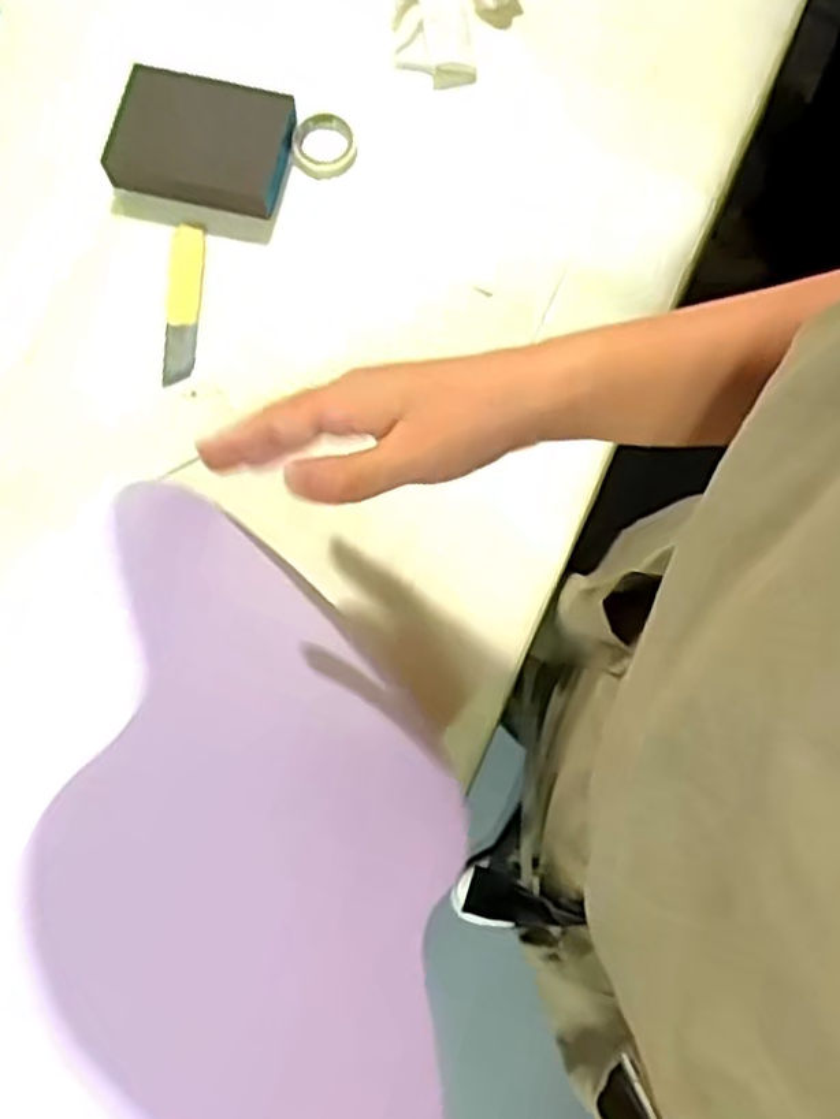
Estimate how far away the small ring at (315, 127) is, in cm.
54.9
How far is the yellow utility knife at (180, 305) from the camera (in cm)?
52.5
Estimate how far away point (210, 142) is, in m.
0.519
